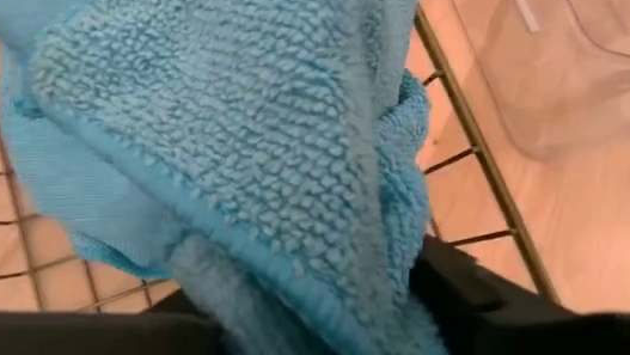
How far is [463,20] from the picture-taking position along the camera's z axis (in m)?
0.301

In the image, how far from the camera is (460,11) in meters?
0.302

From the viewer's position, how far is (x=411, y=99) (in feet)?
0.316

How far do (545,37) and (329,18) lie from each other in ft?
1.005

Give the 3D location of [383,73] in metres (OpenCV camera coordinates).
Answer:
(0.015, -0.023, 0.088)

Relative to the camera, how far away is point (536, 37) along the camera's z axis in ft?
1.017

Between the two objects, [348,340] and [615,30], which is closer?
[348,340]

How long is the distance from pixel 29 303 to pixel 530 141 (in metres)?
0.331

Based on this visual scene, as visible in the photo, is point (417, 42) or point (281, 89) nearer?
point (281, 89)

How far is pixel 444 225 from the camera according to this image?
25.6cm

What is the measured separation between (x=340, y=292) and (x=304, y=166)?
0.90 inches

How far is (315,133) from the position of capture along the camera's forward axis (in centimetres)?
7.2

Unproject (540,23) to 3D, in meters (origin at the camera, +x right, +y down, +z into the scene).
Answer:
(0.181, -0.124, 0.315)

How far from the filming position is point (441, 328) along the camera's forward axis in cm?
7.4

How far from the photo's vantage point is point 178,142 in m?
0.075

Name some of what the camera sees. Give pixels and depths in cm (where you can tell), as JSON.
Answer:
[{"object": "blue towel", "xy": [307, 276], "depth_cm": 6.6}, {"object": "wire basket", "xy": [457, 96]}]

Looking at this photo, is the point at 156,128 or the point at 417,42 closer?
the point at 156,128
